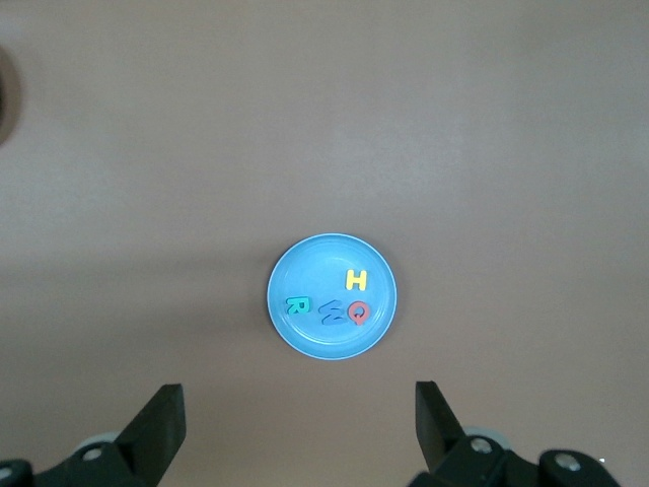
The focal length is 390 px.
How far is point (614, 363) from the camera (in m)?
0.635
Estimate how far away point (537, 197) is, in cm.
60.7
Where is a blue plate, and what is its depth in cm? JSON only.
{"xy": [332, 286], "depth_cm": 61.7}
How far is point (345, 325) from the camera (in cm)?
62.1
